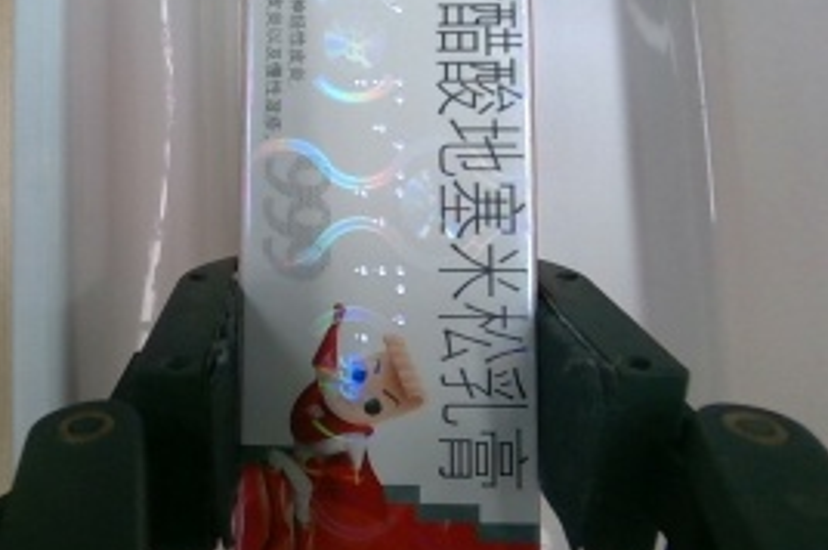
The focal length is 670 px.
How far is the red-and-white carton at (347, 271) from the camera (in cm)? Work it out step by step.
True span ≈ 4.0 cm
Endpoints: (239, 271), (532, 271)
Span in the image = 532 - 239 = 293 px
Depth = focal length × true span / span in the image = 670 × 4.0 / 293 = 9.1 cm
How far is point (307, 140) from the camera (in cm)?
9.4
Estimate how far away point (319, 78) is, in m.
0.095
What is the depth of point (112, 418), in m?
0.070
